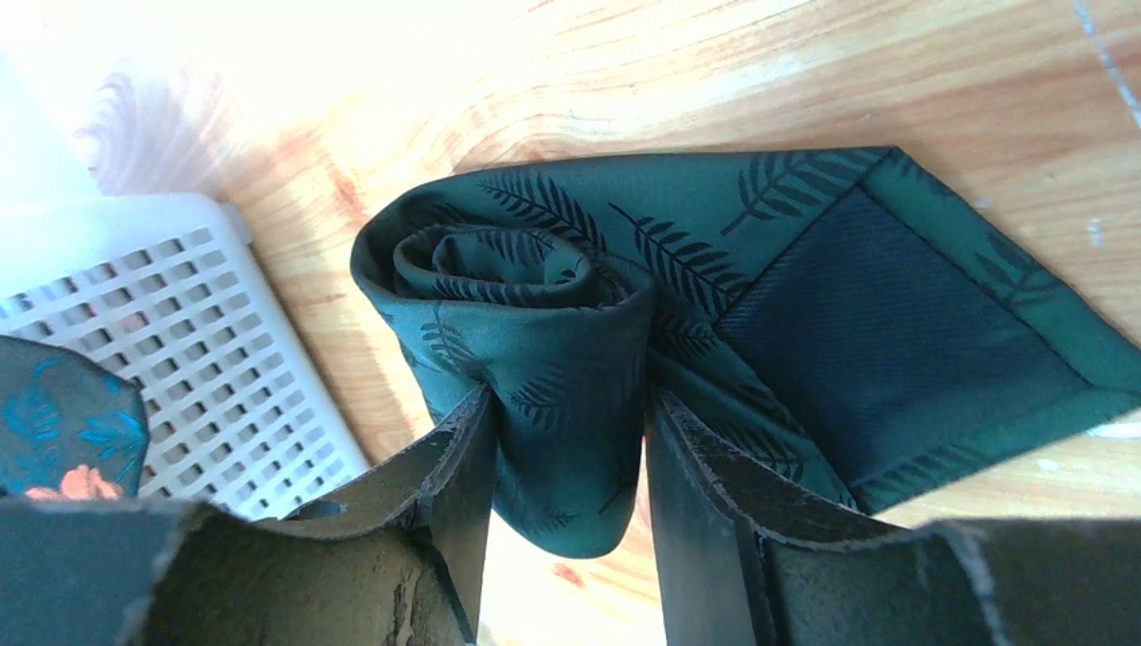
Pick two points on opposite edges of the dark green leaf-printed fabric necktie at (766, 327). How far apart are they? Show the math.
True span ≈ 12.5 cm
Edges: (419, 381), (1061, 282)
Span in the image = sqrt((1061 - 419)^2 + (381 - 282)^2) = 650 px
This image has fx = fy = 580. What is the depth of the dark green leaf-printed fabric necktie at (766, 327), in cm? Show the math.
Distance from the camera = focal length * true span / span in the image = 580 * 12.5 / 650 = 11.2 cm
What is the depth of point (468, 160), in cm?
15.8
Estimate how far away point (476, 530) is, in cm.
10.6
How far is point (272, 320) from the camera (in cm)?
27.4
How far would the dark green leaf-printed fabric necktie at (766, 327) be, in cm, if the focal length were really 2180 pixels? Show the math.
Distance from the camera = focal length * true span / span in the image = 2180 * 12.5 / 650 = 41.9 cm
